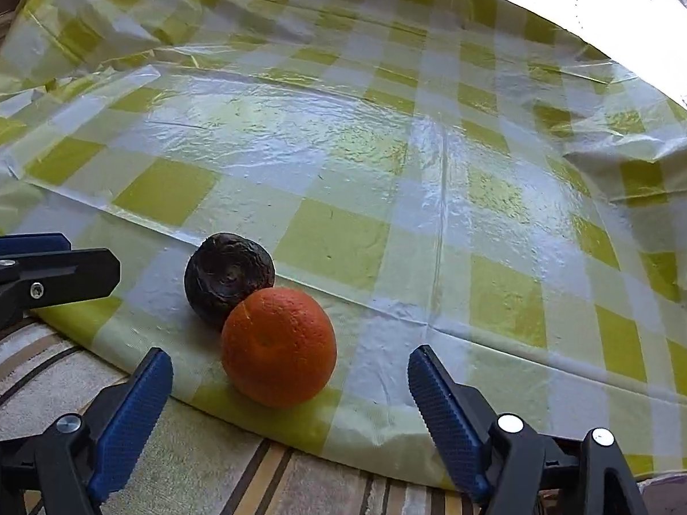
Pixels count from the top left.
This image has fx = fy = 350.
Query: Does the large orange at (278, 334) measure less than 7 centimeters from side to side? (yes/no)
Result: Yes
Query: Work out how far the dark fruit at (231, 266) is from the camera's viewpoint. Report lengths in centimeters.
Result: 15 centimeters
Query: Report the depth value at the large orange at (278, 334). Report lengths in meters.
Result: 0.12 meters
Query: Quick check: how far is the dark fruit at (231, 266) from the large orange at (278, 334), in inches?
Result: 2 inches
